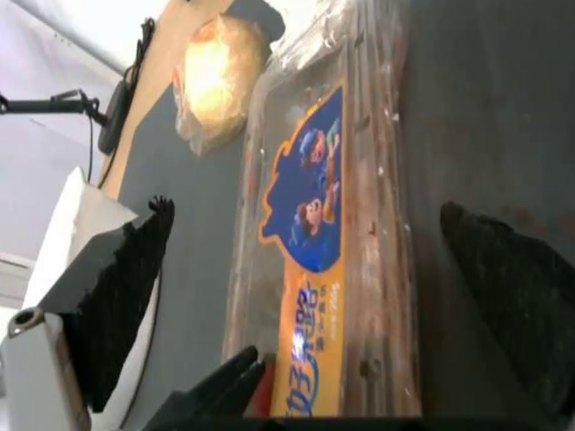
Question: distance camera point (x=532, y=256)
A rough figure will do.
Answer: Depth: 9 cm.

Question: What depth would a depth sensor at the camera report for point (x=557, y=402)? A rough figure will do.
Answer: Estimated at 8 cm.

Question: What's the depth of point (x=323, y=207) in this frame? A rough figure will do.
Answer: The depth is 13 cm.

Question: How far is point (x=442, y=221) from where the picture was taken? A rough figure will do.
Answer: Roughly 12 cm from the viewpoint.

Question: Range to point (x=87, y=41)? A rough figure will do.
Answer: Depth: 86 cm.

Question: Is it more than 6.3 cm from the camera to point (x=551, y=153)? True or false?
Answer: True

Question: Camera distance of point (x=273, y=21)? A rough figure will do.
Answer: The camera is 28 cm from point (x=273, y=21).

Question: Please compute the straight-line distance between point (x=273, y=21) and point (x=323, y=207). A rough figure will do.
Answer: Roughly 20 cm in a straight line.

